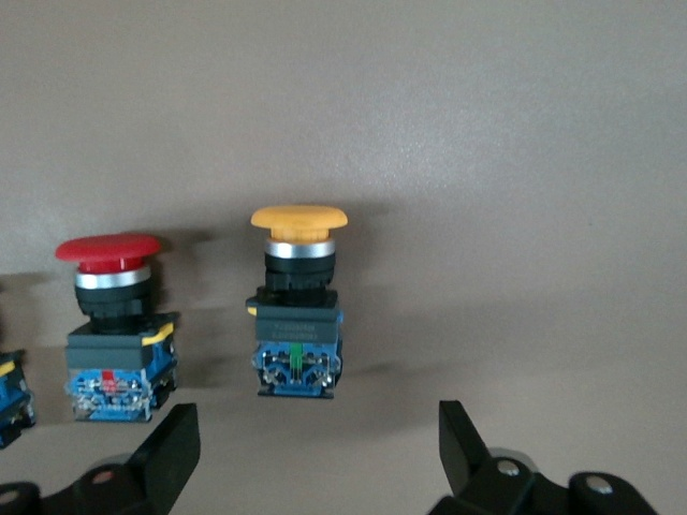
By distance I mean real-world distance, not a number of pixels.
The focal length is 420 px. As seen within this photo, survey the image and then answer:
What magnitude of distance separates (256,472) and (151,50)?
206mm

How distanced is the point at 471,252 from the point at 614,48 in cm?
10.6

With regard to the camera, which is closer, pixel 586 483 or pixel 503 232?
pixel 586 483

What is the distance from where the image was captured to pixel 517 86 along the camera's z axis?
180mm

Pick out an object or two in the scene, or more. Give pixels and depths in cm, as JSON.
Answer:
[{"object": "red button", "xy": [107, 310], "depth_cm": 17.3}, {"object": "yellow button", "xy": [298, 306], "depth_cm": 16.9}]

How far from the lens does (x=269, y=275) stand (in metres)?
0.17

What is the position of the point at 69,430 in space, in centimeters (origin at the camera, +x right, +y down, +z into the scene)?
(-14.1, 8.7, 20.9)

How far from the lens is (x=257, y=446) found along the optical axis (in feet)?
0.68

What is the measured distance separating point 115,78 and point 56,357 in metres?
0.14

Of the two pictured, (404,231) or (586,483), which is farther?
(404,231)

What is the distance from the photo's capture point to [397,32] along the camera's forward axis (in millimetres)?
177

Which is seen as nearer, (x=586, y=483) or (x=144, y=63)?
(x=586, y=483)

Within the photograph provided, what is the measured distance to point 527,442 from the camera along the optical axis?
205 mm

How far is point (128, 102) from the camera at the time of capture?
0.603 feet

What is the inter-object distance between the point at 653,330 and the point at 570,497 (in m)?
0.14

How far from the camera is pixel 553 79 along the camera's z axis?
7.05 inches

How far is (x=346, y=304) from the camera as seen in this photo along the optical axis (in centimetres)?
19.8

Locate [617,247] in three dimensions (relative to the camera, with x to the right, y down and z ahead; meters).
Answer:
(0.125, -0.005, 0.190)
